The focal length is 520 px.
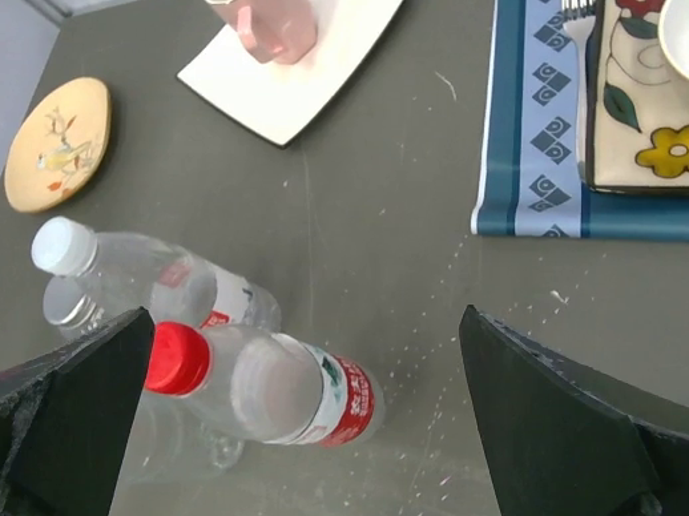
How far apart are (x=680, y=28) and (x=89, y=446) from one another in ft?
1.32

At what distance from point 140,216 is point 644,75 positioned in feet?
1.68

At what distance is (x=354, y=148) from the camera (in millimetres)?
500

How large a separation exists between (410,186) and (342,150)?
0.08m

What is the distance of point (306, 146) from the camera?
0.53 meters

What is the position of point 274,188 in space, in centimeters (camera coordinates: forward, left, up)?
(52.5, 7.1, 7.1)

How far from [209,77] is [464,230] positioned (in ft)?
1.17

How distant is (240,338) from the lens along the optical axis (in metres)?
0.26

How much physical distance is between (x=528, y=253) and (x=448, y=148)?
4.67 inches

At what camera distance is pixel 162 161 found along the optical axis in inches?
23.95

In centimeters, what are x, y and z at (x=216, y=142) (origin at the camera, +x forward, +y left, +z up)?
(58.1, 14.5, 13.0)

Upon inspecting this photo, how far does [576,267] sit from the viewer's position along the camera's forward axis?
38.5 cm

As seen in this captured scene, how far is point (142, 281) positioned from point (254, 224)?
0.20m

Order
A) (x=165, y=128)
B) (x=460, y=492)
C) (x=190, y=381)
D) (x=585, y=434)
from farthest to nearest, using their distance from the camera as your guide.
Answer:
(x=165, y=128), (x=460, y=492), (x=190, y=381), (x=585, y=434)

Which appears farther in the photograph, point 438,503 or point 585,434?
point 438,503

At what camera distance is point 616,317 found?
36.4 centimetres

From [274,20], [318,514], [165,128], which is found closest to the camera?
[318,514]

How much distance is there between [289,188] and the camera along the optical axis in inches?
20.37

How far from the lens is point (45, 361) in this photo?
0.10 meters

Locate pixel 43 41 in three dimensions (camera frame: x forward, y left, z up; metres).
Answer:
(0.838, 0.507, 0.364)

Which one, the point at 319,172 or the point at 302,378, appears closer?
the point at 302,378

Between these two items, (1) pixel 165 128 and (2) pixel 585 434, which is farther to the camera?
(1) pixel 165 128

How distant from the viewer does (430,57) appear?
0.50m
